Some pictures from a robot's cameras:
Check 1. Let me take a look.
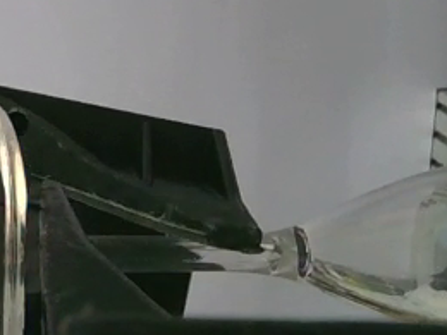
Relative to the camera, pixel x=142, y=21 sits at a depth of 26.0 in.
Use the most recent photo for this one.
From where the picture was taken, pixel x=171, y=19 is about 26.3 in away.
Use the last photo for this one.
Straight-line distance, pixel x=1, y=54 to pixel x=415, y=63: 15.3 in.
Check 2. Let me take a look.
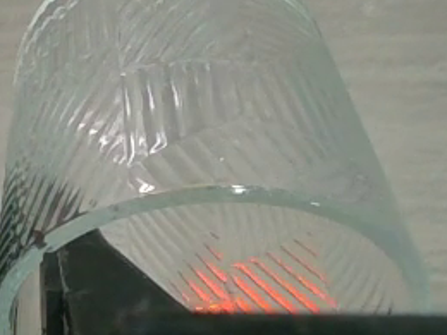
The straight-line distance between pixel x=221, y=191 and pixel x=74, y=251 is 1.0 in.
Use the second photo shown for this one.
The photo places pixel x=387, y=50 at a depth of 15.8 in.
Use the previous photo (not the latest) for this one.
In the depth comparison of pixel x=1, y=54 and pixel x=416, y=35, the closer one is pixel x=1, y=54.
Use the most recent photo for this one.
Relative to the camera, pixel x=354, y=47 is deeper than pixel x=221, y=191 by 11.2 in.
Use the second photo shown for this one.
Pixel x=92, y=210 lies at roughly 4.3 in from the camera.
